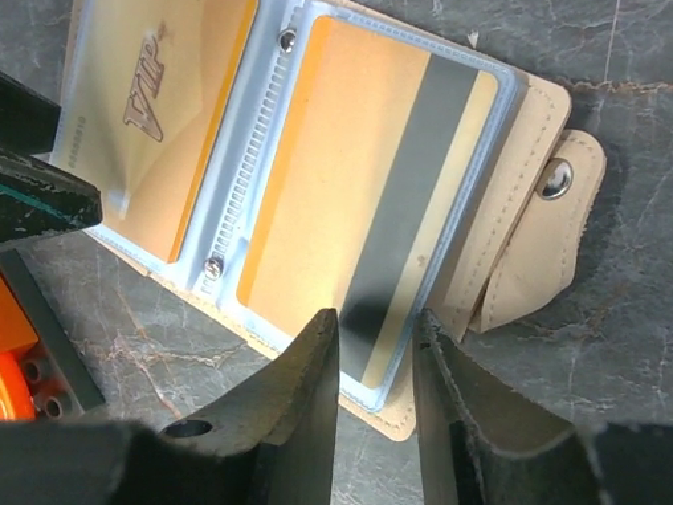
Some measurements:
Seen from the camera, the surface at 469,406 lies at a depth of 8.3 centimetres.
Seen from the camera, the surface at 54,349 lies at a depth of 22.1 centimetres.
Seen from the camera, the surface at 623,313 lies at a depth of 13.1 centimetres.
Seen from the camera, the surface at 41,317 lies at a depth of 22.4 centimetres.
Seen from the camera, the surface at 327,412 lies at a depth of 10.1 centimetres.
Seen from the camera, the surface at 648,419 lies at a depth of 13.2 centimetres.
